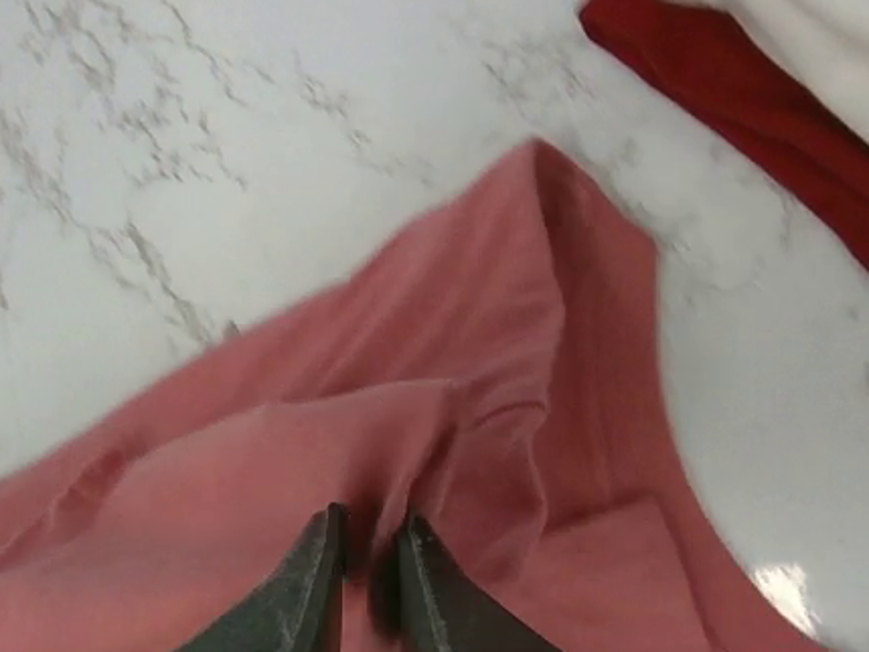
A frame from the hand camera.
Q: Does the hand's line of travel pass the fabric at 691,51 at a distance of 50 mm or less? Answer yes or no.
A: No
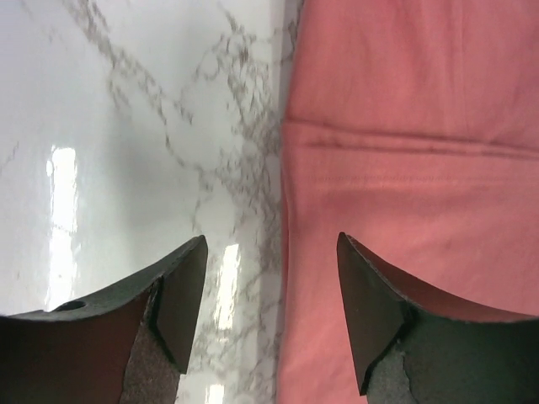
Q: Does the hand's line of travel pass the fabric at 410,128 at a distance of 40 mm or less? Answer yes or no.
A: No
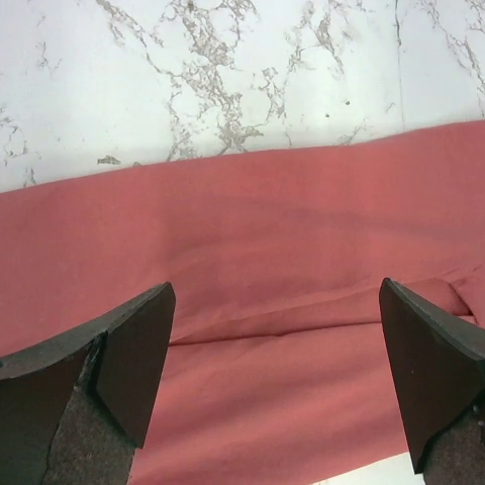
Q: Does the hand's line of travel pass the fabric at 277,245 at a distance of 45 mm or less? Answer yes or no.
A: No
